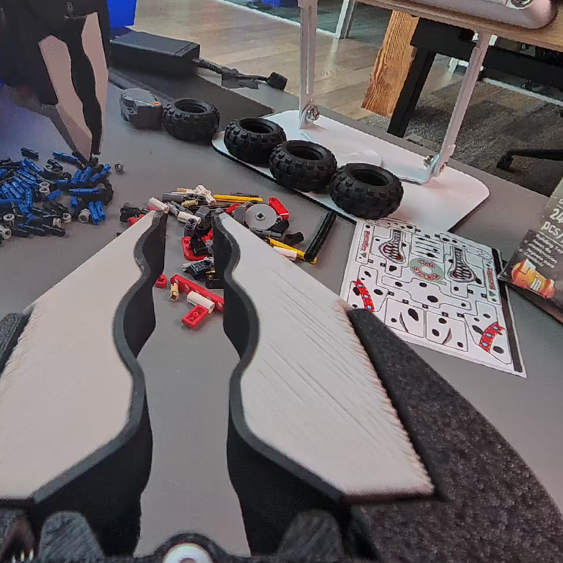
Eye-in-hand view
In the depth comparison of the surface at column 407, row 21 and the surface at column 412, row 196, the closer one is the surface at column 412, row 196.
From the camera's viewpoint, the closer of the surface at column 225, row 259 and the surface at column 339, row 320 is the surface at column 339, row 320.
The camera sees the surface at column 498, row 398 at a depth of 27.9 centimeters.
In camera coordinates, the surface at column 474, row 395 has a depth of 27.6 centimeters.
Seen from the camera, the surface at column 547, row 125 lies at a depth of 304.2 centimeters.
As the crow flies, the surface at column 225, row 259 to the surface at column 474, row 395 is 19.9 centimeters.
